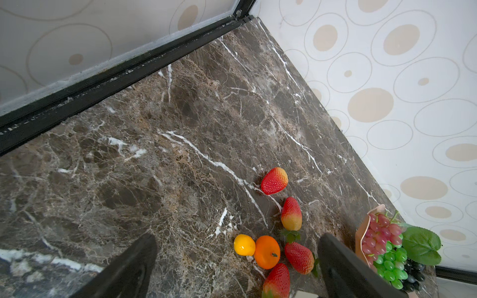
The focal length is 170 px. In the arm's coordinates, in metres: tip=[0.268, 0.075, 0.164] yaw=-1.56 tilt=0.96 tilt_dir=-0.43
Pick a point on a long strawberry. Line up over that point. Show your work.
Long strawberry: pixel (275, 288)
Spot straight below the gripper: (172, 230)
Offset right in the picture ≈ 0.150 m
Offset up in the picture ≈ -0.076 m
Picture right, in the arm's axes = (cos(yaw), sin(yaw)) = (cos(-1.56), sin(-1.56)) = (0.011, -1.000)
Picture up, in the arm's axes = (-sin(yaw), cos(yaw)) = (1.000, 0.011)
Move = offset right × picture right + offset up × picture up = 0.150 × (0.011, -1.000) + (-0.076) × (1.000, 0.011) = (-0.074, -0.151) m
New position = tip + move = (0.268, 0.075) + (-0.074, -0.151) = (0.194, -0.076) m
Distance to move = √((-0.074)² + (-0.151)²) = 0.168 m
Already lined up (within 0.02 m)? 0.168 ≥ 0.02, so no
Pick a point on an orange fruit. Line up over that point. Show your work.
Orange fruit: pixel (267, 248)
Spot straight below the gripper: (172, 230)
Offset right in the picture ≈ 0.138 m
Offset up in the picture ≈ -0.027 m
Picture right, in the arm's axes = (cos(yaw), sin(yaw)) = (cos(-1.56), sin(-1.56)) = (0.011, -1.000)
Picture up, in the arm's axes = (-sin(yaw), cos(yaw)) = (1.000, 0.011)
Move = offset right × picture right + offset up × picture up = 0.138 × (0.011, -1.000) + (-0.027) × (1.000, 0.011) = (-0.025, -0.138) m
New position = tip + move = (0.268, 0.075) + (-0.025, -0.138) = (0.243, -0.063) m
Distance to move = √((-0.025)² + (-0.138)²) = 0.140 m
Already lined up (within 0.02 m)? 0.140 ≥ 0.02, so no
